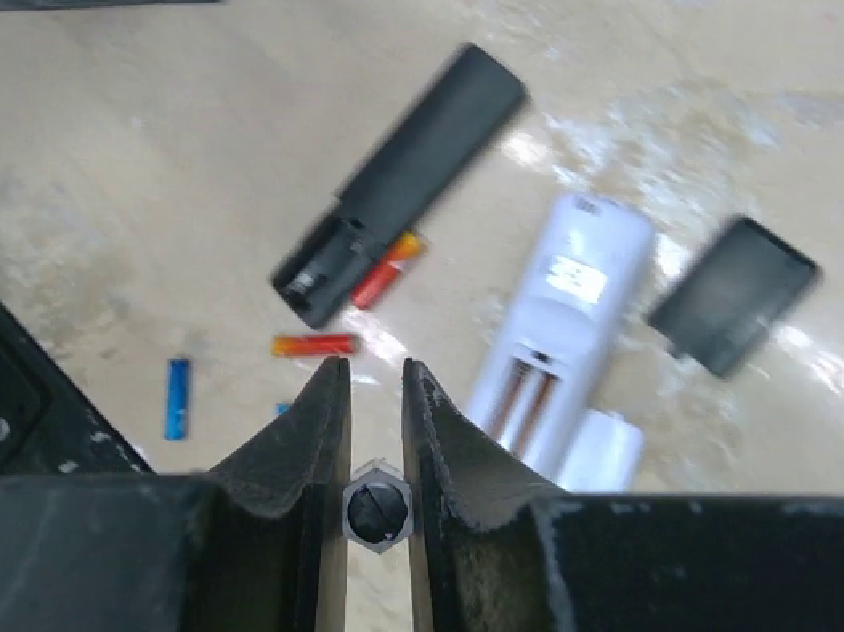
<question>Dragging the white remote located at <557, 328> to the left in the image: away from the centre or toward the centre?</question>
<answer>Toward the centre.</answer>
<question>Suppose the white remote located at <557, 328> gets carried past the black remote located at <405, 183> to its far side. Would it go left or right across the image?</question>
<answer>Left.</answer>
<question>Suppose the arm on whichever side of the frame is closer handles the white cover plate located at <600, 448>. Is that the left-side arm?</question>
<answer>No.</answer>
